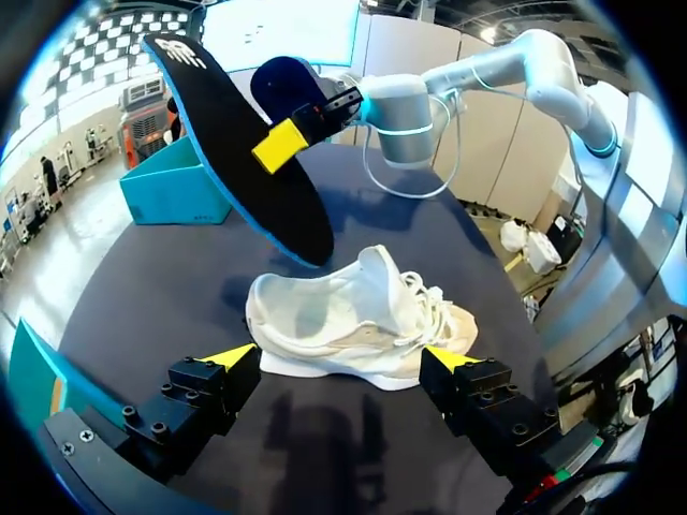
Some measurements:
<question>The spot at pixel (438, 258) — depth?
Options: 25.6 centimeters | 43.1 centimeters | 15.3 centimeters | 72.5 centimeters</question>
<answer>43.1 centimeters</answer>
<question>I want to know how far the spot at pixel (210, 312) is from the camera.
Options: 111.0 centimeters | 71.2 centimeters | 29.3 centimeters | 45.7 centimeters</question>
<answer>29.3 centimeters</answer>
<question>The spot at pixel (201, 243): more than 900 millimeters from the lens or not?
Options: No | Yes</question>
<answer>No</answer>
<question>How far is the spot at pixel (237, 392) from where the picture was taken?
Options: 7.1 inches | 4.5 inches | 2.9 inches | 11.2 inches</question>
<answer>2.9 inches</answer>
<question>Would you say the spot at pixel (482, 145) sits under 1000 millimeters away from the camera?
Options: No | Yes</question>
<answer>No</answer>
